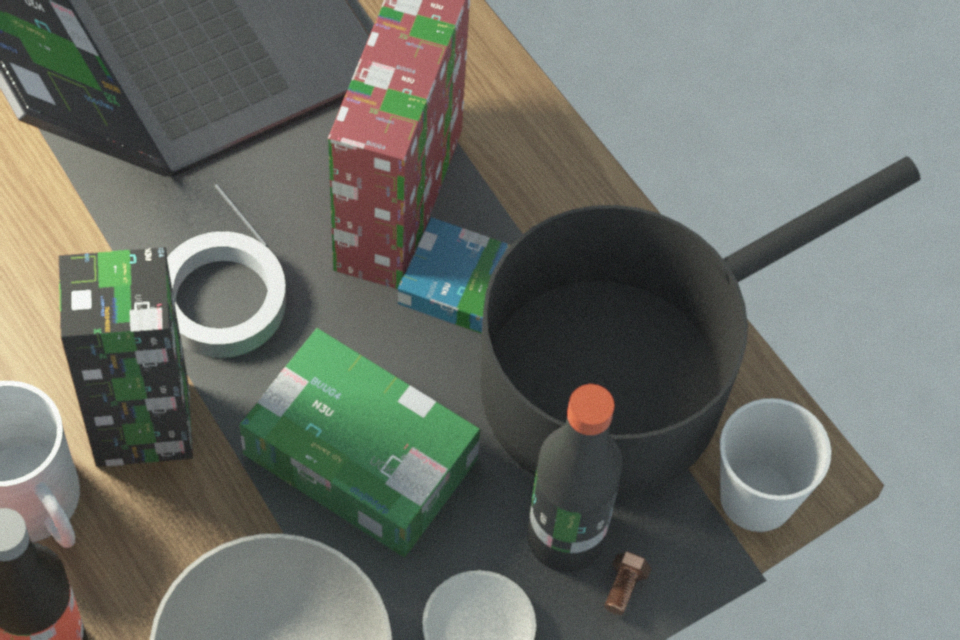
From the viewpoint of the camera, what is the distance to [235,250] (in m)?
1.787

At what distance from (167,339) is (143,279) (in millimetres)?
46

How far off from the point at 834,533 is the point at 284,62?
3.564 ft

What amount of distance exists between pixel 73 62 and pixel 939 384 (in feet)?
4.415

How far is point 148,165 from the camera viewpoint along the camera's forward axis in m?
1.803

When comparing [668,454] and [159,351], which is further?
[668,454]

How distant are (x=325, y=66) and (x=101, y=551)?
0.469 meters

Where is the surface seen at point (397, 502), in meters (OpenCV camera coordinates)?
(-0.062, 0.136, 1.648)

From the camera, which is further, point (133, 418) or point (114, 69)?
point (114, 69)

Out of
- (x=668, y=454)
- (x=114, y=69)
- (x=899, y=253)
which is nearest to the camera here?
(x=668, y=454)

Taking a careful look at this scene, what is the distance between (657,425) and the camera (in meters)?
1.745

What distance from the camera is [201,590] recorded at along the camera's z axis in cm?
163.1

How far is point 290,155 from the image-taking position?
1.854 meters

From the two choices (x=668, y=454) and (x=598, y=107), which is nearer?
(x=668, y=454)

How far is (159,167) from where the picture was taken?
1.814 m

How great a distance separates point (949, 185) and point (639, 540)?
1342 millimetres

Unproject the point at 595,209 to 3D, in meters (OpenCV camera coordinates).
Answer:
(0.089, -0.085, 1.708)

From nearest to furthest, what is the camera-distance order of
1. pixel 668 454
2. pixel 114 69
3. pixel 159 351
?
pixel 159 351, pixel 668 454, pixel 114 69

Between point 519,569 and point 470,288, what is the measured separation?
0.768 feet

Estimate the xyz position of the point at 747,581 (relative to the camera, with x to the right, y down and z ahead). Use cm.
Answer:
(20.5, 20.0, 169.0)

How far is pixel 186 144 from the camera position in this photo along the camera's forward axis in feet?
6.041

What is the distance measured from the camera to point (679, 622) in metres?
1.672

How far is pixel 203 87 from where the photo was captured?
186.8cm
